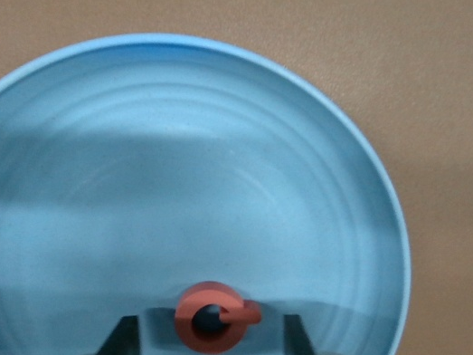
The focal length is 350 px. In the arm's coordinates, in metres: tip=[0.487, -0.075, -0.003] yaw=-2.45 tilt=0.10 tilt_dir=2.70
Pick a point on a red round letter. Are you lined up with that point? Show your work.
Red round letter: at (212, 318)
Spot straight below the gripper: (211, 328)
Gap right in the image ≈ 0.001 m
Gap up in the image ≈ 0.007 m
Image right, in the arm's axes = (cos(yaw), sin(yaw)) = (cos(-2.45), sin(-2.45)) = (-0.770, -0.638)
Image up, in the arm's axes = (-sin(yaw), cos(yaw)) = (0.638, -0.770)
Move = gap right * image right + gap up * image up = 0.001 * (-0.770, -0.638) + 0.007 * (0.638, -0.770) = (0.004, -0.006) m
Target = tip + move = (0.487, -0.075) + (0.004, -0.006) = (0.491, -0.081) m
Distance to move = sqrt(0.004^2 + (-0.006)^2) = 0.007 m
Lined up (within 0.02 m)? 0.007 < 0.02, so yes
